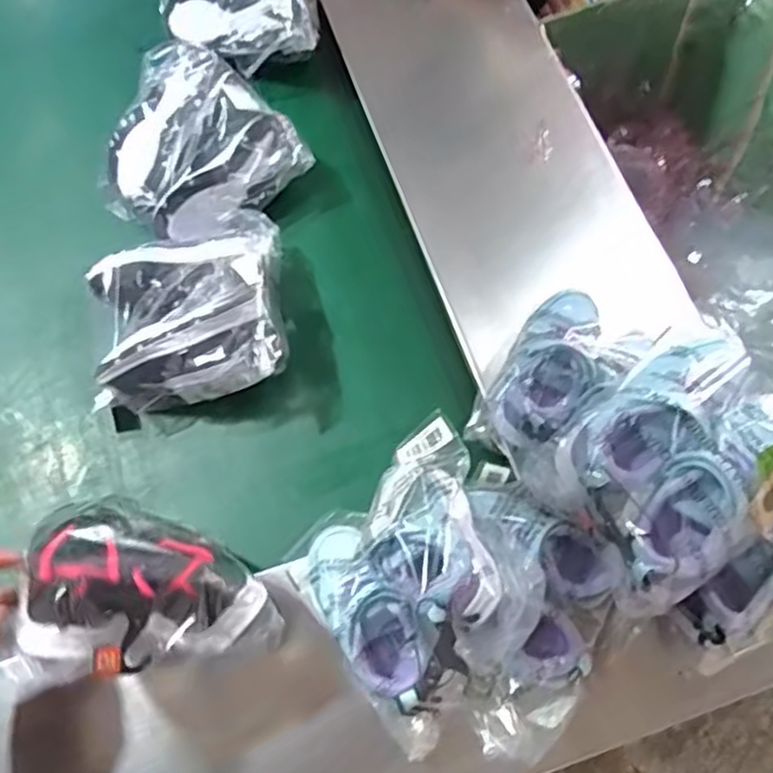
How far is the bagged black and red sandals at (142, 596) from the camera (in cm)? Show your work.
Endpoints: (20, 596), (269, 596)
Actual span ≈ 18.9 cm
Span in the image = 269 − 20 = 249 px
Focal length ≈ 690 px
Depth = focal length × actual span / span in the image = 690 × 18.9 / 249 = 52.4 cm
